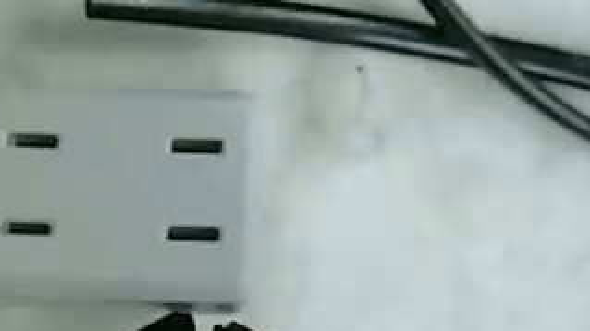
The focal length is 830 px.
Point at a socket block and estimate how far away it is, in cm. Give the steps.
Position in the image: (80, 215)
Opposite edges: (65, 299), (73, 92)
Apparent size = √((73 - 65)² + (299 - 92)²) = 207 px
Real size ≈ 3.1 cm
Depth = focal length · real size / apparent size = 830 · 3.1 / 207 = 12.4 cm
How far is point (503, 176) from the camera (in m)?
0.13
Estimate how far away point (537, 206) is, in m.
0.13
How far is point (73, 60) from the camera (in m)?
0.13
